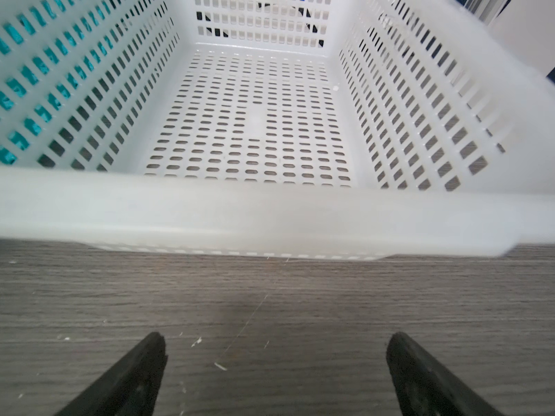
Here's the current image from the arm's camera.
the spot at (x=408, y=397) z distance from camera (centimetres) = 8.2
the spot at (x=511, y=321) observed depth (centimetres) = 14.4
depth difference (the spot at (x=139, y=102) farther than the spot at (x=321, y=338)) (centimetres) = 7.0
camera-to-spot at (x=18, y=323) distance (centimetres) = 12.5
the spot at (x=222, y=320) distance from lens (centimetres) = 13.3
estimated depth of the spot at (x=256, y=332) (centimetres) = 13.1
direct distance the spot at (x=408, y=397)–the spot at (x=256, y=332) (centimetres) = 7.6
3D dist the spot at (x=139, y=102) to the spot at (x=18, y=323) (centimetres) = 16.2
